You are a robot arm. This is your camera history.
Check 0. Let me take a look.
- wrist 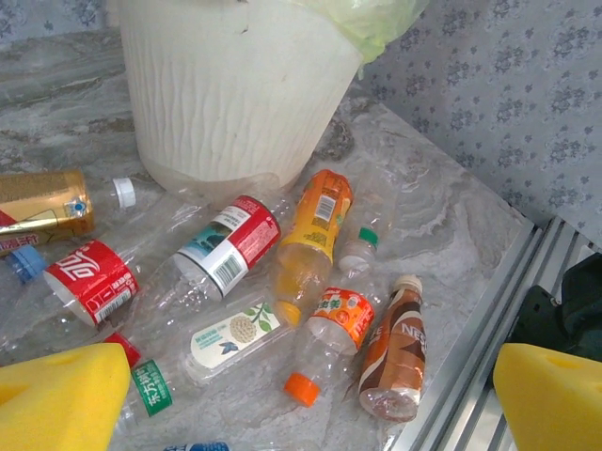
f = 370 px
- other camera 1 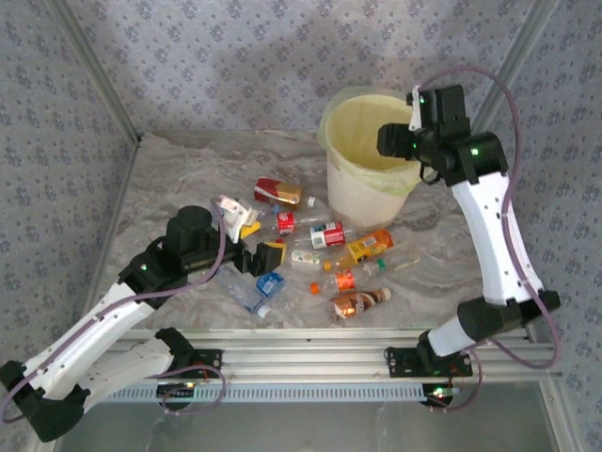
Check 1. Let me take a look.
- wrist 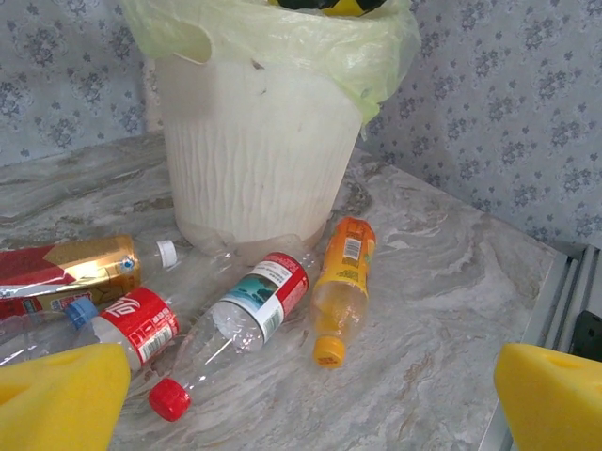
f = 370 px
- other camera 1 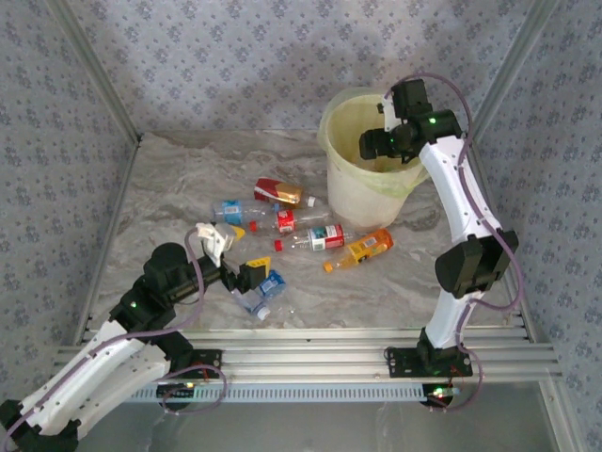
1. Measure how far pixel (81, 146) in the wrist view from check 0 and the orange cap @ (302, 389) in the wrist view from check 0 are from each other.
approximately 37.9 centimeters
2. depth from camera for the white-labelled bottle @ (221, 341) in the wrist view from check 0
approximately 30.2 centimeters
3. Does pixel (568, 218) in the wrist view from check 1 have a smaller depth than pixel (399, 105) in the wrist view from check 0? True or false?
true
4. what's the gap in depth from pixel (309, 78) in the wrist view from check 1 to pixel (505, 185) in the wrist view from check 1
approximately 40.7 centimeters
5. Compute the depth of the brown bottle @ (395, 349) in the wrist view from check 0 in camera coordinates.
approximately 35.2 centimeters
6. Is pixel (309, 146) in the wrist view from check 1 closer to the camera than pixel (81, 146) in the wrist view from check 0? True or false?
true
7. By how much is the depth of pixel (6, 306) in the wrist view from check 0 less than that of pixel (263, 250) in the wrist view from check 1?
13.8 centimeters
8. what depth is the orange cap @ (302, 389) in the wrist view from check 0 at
approximately 33.0 centimeters
